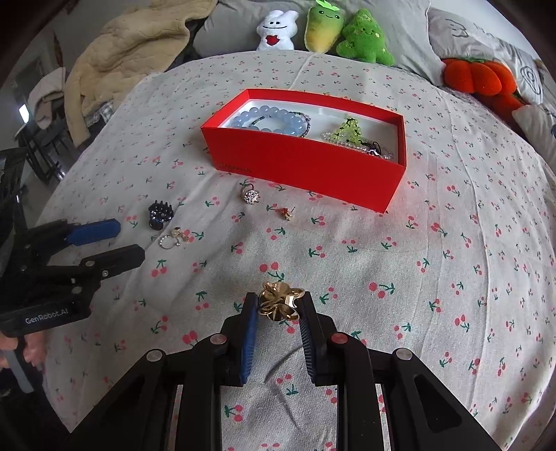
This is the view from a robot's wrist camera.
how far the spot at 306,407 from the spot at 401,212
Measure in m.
Approx. 0.172 meters
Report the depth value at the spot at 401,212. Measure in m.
Approx. 0.170 meters
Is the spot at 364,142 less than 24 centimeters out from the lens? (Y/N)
Y
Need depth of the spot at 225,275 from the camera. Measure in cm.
Approx. 15.0 centimeters
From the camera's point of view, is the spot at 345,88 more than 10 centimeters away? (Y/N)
Y
